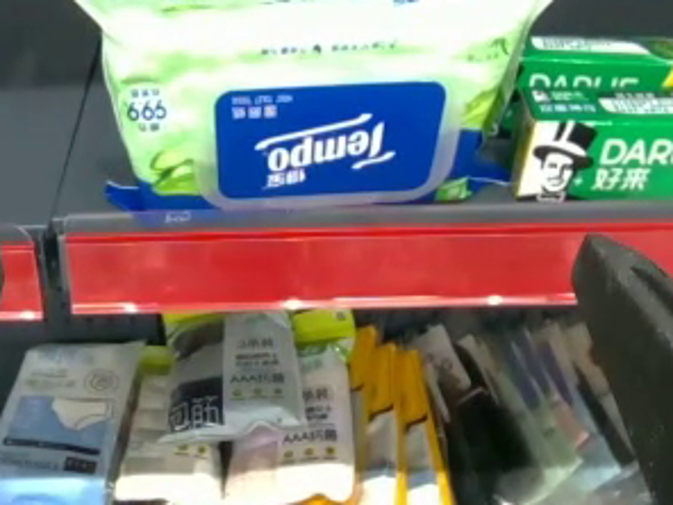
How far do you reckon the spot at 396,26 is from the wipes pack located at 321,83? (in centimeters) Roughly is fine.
Roughly 4 centimeters
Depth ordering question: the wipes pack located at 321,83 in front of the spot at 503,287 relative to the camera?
Yes
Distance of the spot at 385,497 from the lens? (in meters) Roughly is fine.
Roughly 0.67 meters
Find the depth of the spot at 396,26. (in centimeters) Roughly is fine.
Roughly 30 centimeters
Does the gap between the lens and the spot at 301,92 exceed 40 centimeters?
No
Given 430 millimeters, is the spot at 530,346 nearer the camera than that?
No
